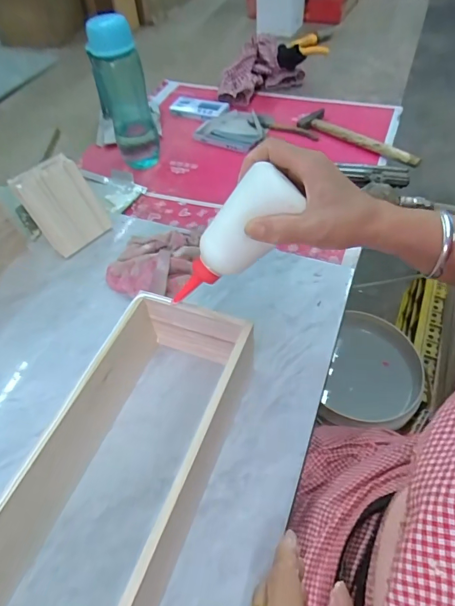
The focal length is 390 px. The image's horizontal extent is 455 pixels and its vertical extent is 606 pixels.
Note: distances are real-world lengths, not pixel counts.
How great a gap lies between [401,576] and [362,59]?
3.794ft

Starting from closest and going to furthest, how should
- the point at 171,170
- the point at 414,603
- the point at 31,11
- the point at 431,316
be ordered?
the point at 414,603, the point at 171,170, the point at 431,316, the point at 31,11

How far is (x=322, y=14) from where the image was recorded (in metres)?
1.15

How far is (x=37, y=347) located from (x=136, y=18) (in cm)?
122.4

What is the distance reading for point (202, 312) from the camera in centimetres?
38.4

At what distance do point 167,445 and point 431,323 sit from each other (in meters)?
0.76

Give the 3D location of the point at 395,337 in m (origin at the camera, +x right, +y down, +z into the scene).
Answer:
(0.367, 0.075, 0.852)

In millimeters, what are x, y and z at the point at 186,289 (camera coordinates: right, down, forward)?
(-40, -13, 381)

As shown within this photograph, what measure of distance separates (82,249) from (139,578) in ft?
1.43

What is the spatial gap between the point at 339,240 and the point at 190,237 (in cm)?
28.0

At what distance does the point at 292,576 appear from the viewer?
0.24 metres

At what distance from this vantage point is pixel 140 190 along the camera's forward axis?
0.69 metres

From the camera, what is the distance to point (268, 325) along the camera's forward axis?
47.5 centimetres

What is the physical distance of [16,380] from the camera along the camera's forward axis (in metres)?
0.45

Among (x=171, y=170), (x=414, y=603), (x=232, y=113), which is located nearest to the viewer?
(x=414, y=603)

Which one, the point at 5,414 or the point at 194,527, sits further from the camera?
the point at 5,414

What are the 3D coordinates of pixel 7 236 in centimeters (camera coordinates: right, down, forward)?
(-32.2, -9.8, 56.5)

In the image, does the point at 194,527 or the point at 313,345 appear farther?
the point at 313,345

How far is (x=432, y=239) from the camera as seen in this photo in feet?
1.07

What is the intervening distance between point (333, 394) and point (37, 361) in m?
0.60

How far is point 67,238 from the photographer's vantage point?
21.99 inches

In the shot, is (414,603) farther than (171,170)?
No

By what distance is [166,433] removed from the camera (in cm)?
39.4
